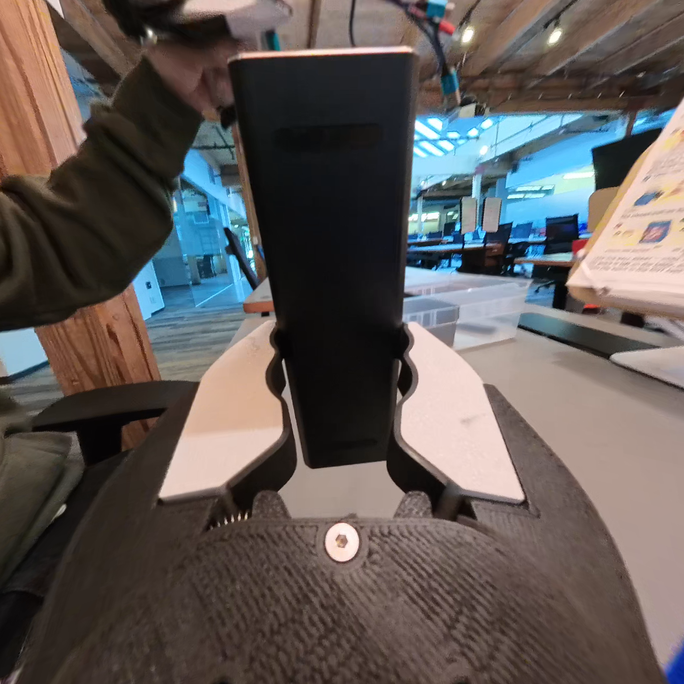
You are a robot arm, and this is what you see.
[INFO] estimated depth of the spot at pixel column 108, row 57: 340.7 cm.
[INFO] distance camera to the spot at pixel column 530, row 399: 32.8 cm.
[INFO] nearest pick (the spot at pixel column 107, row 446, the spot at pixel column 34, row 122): The spot at pixel column 107, row 446.
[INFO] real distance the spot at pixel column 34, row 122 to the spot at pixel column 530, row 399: 105.1 cm.
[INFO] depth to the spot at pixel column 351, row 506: 21.2 cm.
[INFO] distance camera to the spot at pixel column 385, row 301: 10.7 cm.
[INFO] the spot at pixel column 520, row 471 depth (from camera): 6.6 cm.
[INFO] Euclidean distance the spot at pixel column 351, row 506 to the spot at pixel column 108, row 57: 549.2 cm.
